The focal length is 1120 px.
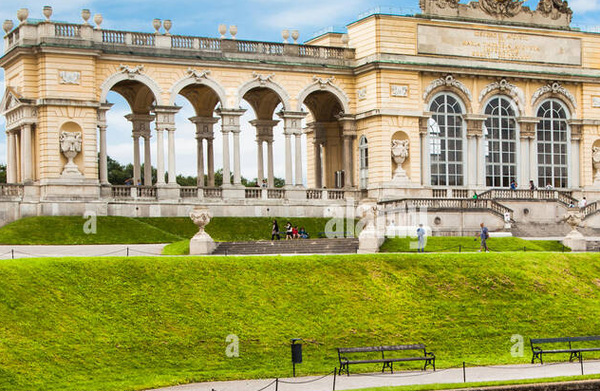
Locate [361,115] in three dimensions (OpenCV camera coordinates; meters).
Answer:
(3.75, -4.88, 68.36)

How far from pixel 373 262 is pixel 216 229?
63.2 ft

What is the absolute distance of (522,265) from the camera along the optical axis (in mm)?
41877

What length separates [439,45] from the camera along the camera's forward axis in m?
68.0

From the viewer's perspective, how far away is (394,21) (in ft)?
219

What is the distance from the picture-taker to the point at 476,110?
226 ft

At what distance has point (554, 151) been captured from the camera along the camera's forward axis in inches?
2818

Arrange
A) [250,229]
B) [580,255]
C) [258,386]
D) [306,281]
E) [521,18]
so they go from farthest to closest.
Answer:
[521,18]
[250,229]
[580,255]
[306,281]
[258,386]

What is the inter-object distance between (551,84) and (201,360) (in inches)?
1812

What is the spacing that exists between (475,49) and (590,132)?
9.91m

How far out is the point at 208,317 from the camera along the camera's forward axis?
33347 millimetres

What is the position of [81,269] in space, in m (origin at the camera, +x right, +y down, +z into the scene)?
(-6.74, 2.32, 34.90)

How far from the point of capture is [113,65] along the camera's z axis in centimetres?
6211

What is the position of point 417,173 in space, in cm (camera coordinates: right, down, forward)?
(706, -135, 6703)

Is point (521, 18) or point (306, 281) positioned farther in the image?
point (521, 18)

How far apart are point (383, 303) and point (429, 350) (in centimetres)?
338

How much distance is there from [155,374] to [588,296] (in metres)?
18.1

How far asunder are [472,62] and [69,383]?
153 ft

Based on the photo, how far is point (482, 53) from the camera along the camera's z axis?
227 feet

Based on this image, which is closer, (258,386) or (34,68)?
(258,386)

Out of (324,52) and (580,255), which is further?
(324,52)

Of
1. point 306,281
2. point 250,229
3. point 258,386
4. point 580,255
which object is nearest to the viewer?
point 258,386

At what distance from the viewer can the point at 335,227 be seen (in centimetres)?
6168
